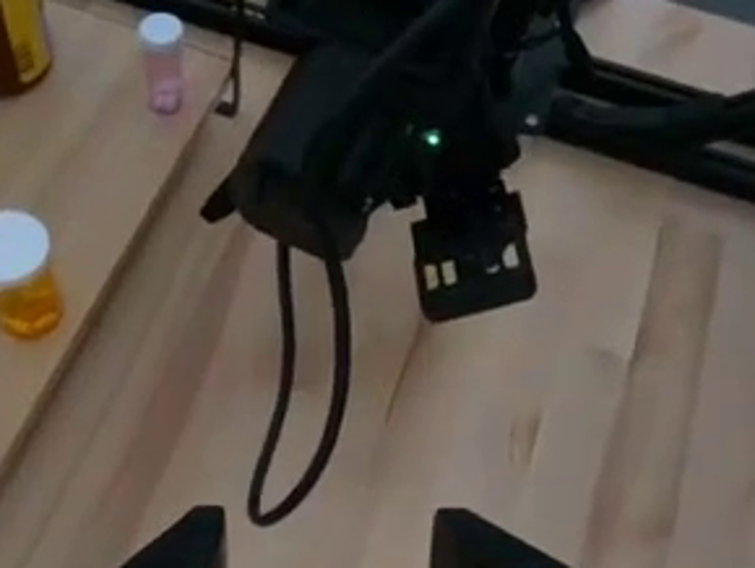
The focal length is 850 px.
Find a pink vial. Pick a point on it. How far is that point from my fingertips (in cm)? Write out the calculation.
Where the fingertips would meet: pixel (343, 557), depth ≈ 11.0 cm
Pink vial: pixel (165, 61), depth ≈ 52.5 cm
Ahead = object depth − fingertip depth = 52.5 − 11.0 = 41.5 cm
Right of the fingertips ≈ -7.3 cm
Down from the fingertips ≈ -23.7 cm
Total distance = √(ahead² + right² + down²) = √(41.5² + (-7.3)² + (-23.7)²) = 48.3 cm
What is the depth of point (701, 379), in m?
0.550
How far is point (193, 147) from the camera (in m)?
0.607
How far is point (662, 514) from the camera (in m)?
0.508
